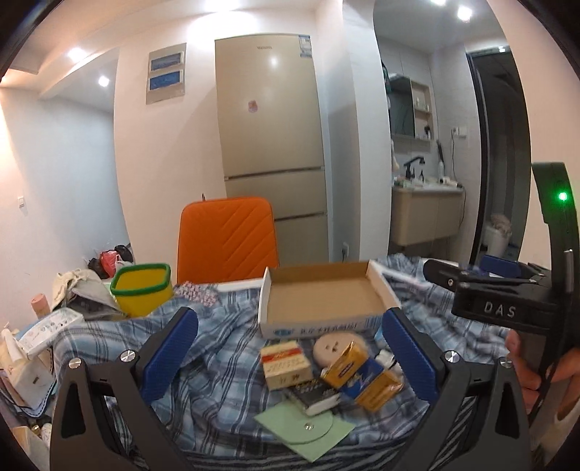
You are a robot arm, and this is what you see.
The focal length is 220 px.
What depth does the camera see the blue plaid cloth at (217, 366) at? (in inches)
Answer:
About 10.8 inches.
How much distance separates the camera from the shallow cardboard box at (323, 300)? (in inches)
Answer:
Roughly 17.3 inches from the viewpoint.
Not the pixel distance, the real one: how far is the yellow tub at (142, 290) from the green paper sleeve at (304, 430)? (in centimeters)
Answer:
About 36.4 centimeters apart.
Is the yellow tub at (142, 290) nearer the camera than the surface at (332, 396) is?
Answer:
no
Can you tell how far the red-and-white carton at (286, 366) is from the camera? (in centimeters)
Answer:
Around 24.3 centimeters.
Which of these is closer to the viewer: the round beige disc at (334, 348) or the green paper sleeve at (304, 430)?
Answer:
That would be the green paper sleeve.
